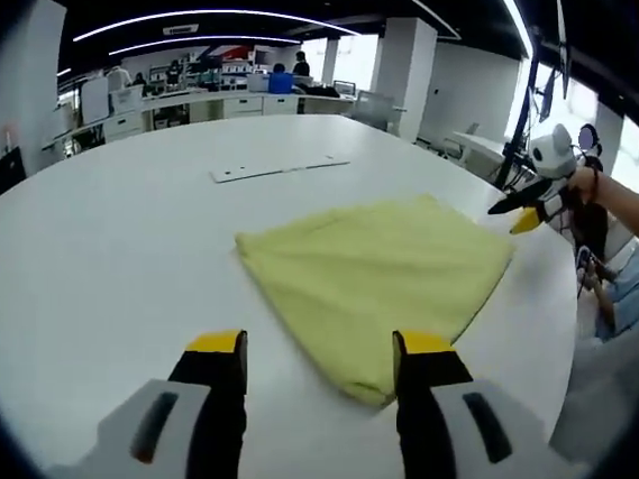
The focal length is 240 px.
- the depth at the point at 491,347 in inches?
- 6.7 in
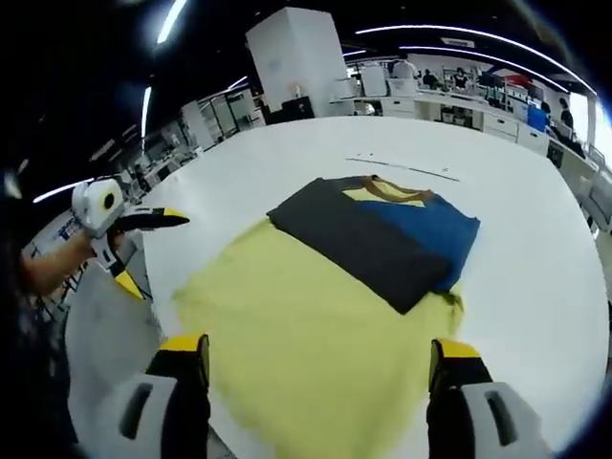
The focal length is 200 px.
- the depth at the point at 296,72 in inches?
- 75.7 in
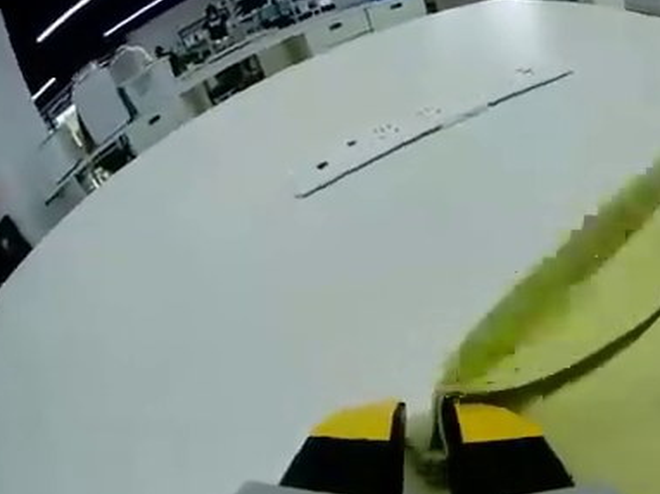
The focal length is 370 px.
- the depth at the point at 443,204 in inches?
- 7.9 in
